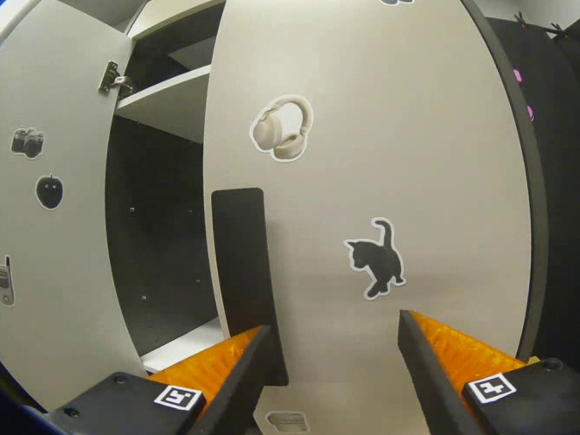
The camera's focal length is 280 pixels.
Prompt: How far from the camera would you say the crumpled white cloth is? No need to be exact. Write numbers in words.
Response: Crumpled white cloth not visible.

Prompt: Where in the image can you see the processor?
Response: No processor visible.

